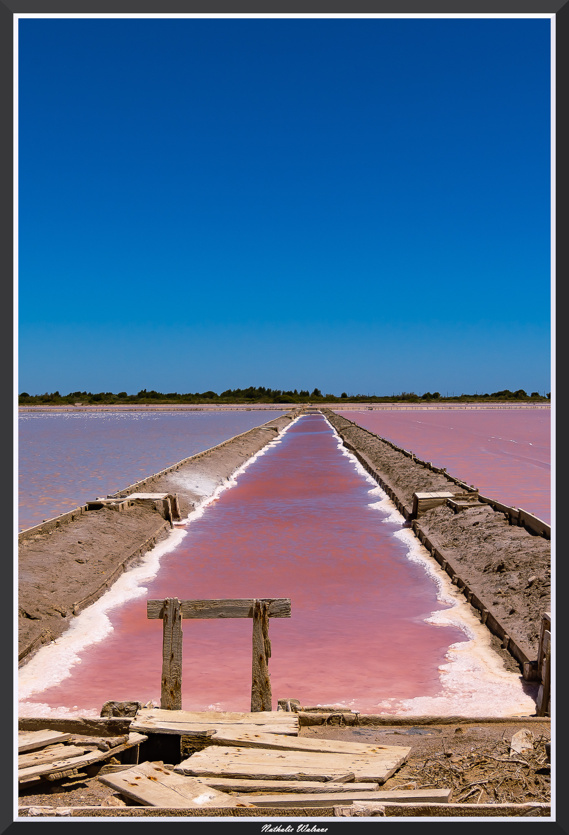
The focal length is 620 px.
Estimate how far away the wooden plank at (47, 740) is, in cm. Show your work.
Edge pixels: (18, 741), (70, 736)
Real span ~ 36.9 cm
Span in the image = sqrt((70 - 18)**2 + (741 - 736)**2) = 52 px
Distance = focal length * real span / span in the image = 620 * 36.9 / 52 = 440.0 cm
